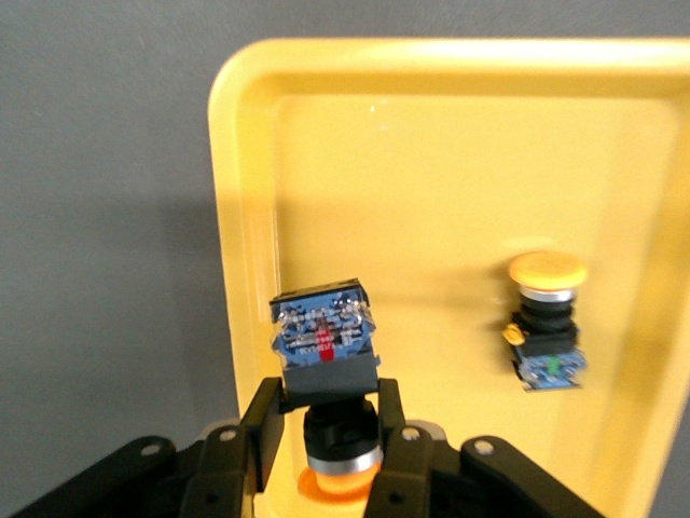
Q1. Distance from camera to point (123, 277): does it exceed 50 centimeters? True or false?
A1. false

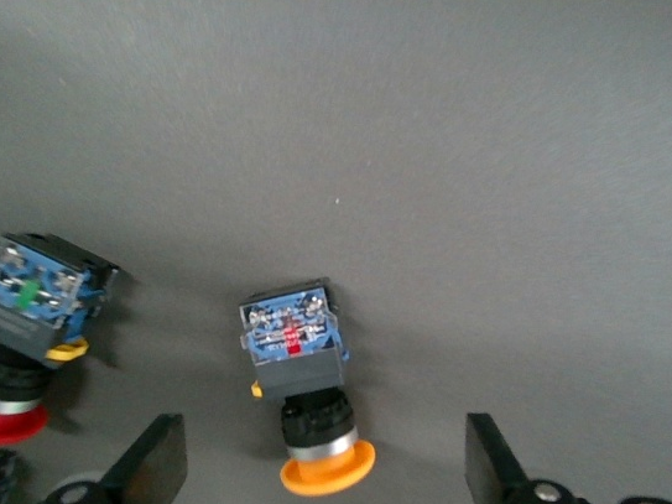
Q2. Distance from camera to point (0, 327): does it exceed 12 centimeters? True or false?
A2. true

